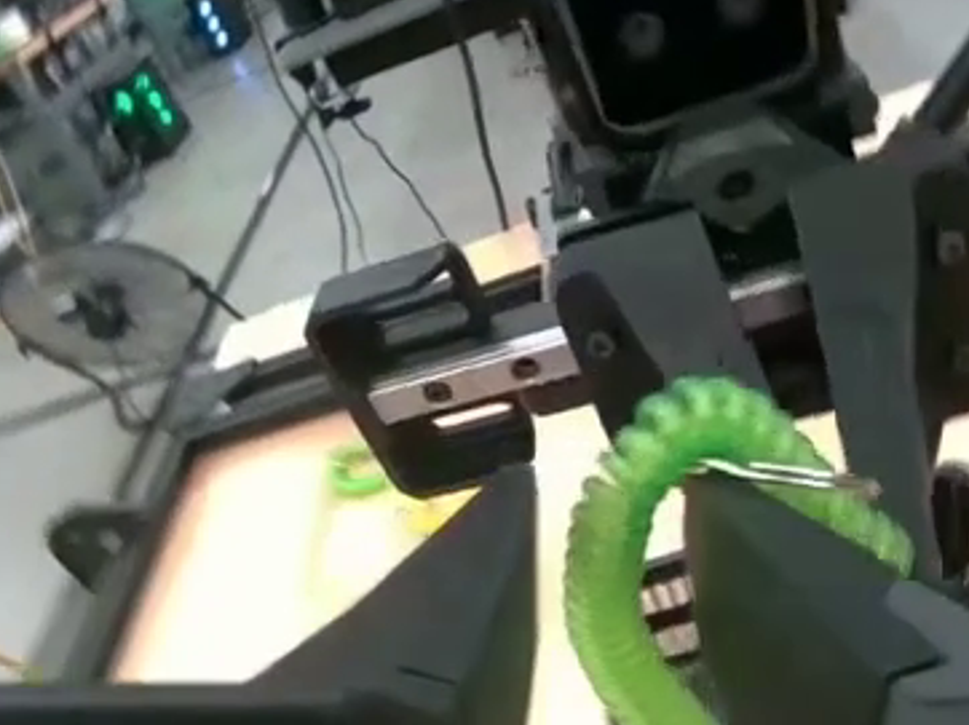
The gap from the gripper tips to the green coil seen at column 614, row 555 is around 0.01 meters.
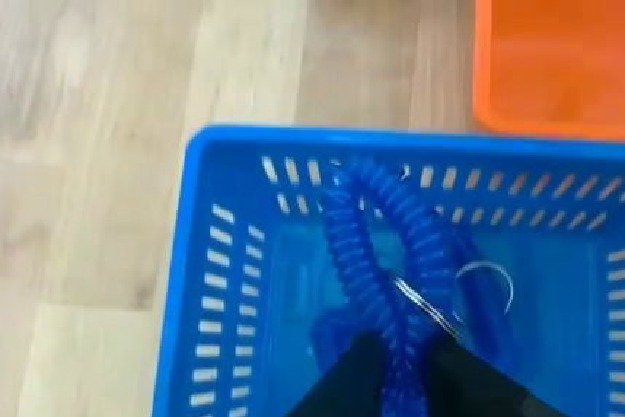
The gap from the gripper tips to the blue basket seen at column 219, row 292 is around 0.06 meters.
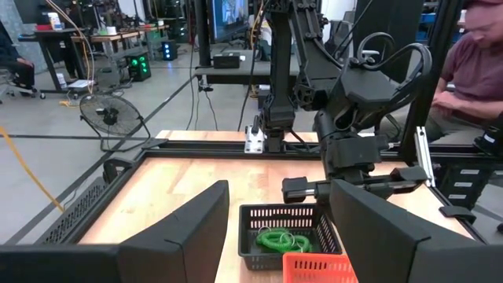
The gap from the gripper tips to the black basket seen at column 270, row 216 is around 0.39 meters.
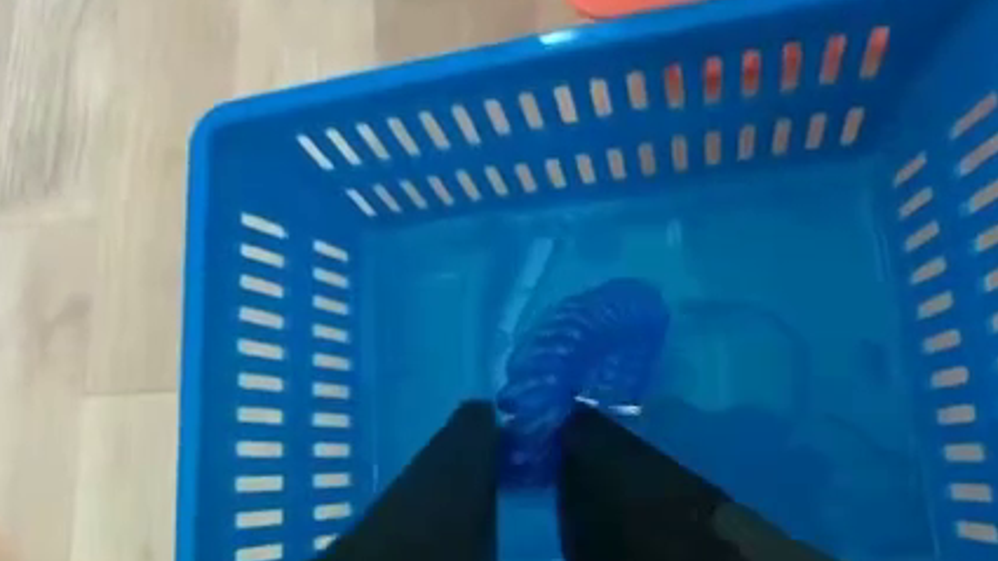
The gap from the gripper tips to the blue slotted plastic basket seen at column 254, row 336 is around 0.07 meters.
